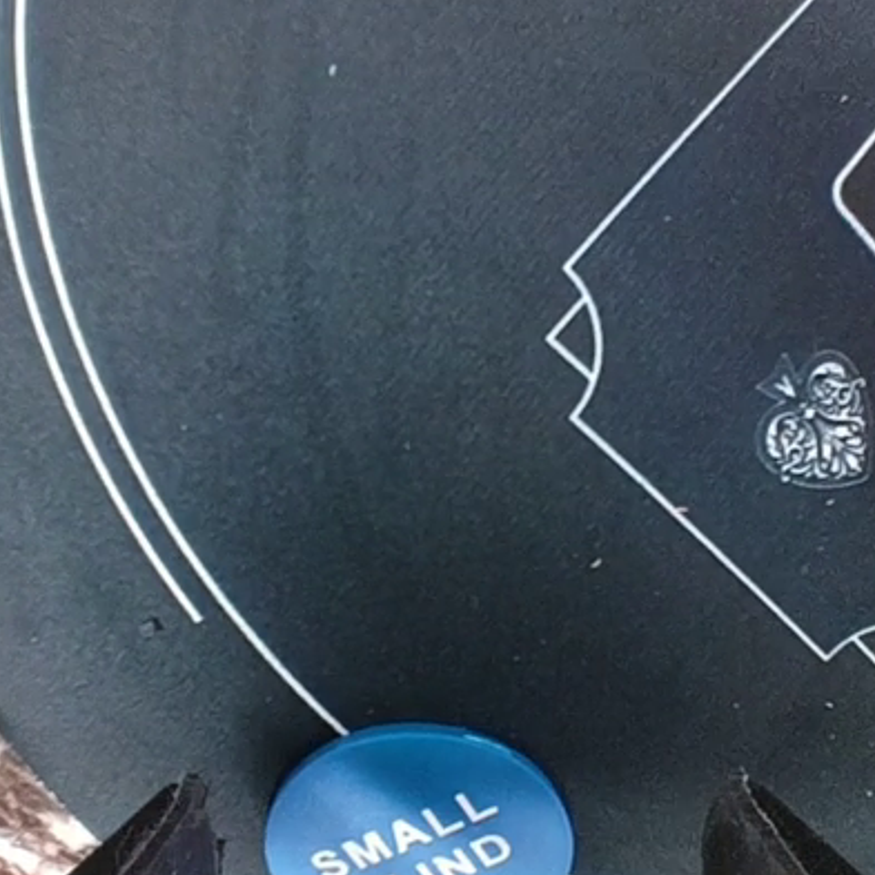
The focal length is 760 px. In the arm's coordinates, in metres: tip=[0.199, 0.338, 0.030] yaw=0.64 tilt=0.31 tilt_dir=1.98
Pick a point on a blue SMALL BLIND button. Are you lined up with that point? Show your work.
Blue SMALL BLIND button: pixel (419, 840)
Where the gripper would land: (458, 782)
Error right in the picture ≈ -0.006 m
Error up in the picture ≈ -0.011 m
Picture right, in the arm's axes = (cos(yaw), sin(yaw)) = (cos(0.64), sin(0.64)) = (0.802, 0.597)
Picture up, in the arm's axes = (-sin(yaw), cos(yaw)) = (-0.597, 0.802)
Move = error right × picture right + error up × picture up = -0.006 × (0.802, 0.597) + (-0.011) × (-0.597, 0.802) = (0.002, -0.012) m
New position = tip + move = (0.199, 0.338) + (0.002, -0.012) = (0.201, 0.326) m
Length of the move = √(0.002² + (-0.012)²) = 0.012 m
Lined up (within 0.02 m)? 0.012 < 0.02, so yes
